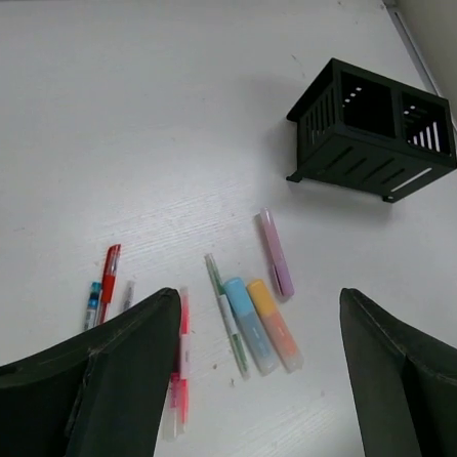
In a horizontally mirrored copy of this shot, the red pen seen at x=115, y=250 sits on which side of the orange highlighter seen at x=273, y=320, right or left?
right
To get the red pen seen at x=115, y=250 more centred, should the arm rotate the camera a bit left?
yes
